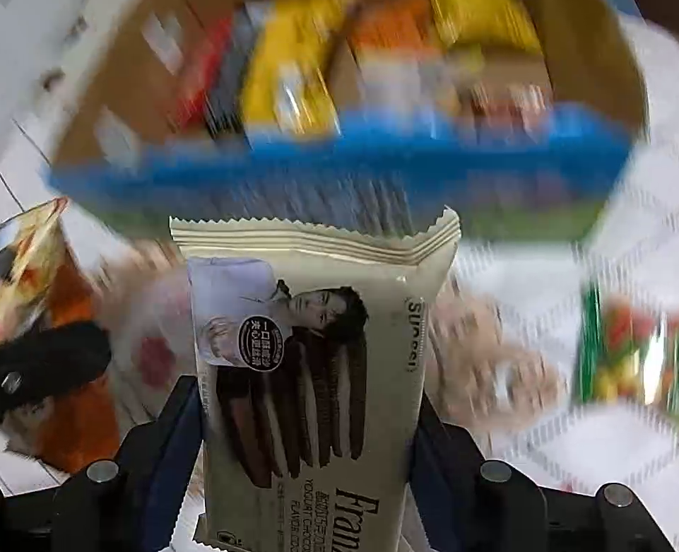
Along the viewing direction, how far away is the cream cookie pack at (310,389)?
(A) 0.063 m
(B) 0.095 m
(B)
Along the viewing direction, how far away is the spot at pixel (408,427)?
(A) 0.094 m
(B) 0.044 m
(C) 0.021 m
(A)
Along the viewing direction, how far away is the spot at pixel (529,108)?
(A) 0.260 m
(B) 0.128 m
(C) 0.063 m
(A)
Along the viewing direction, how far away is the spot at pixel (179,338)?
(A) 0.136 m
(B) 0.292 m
(B)
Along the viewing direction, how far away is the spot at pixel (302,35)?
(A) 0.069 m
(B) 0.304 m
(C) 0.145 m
(B)
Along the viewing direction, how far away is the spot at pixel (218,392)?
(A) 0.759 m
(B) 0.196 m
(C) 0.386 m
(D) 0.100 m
(D)
